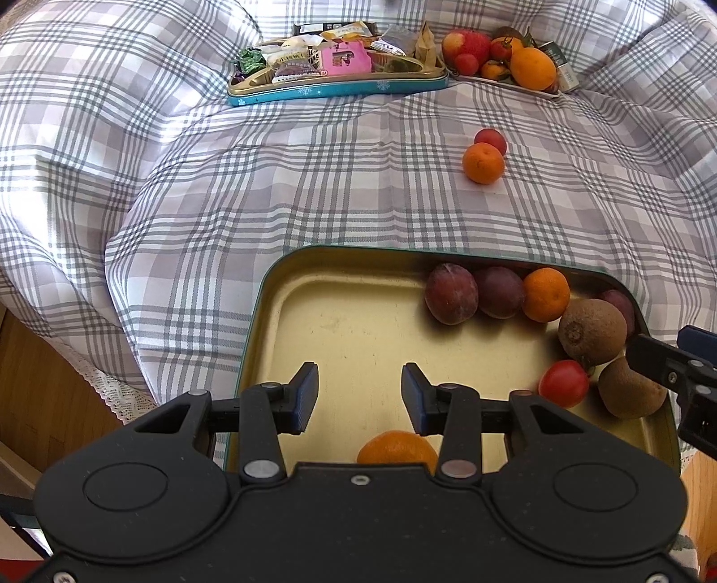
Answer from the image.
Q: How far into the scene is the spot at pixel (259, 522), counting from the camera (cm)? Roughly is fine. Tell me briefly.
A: About 5 cm.
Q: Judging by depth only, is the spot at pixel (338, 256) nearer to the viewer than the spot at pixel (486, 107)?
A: yes
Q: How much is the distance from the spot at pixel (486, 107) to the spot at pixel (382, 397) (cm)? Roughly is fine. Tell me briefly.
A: Around 38 cm, point to point.
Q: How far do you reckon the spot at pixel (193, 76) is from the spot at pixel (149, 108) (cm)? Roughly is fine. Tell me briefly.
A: approx 8 cm
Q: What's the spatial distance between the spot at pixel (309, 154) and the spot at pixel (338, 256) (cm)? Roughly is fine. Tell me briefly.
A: Straight line: 14 cm.
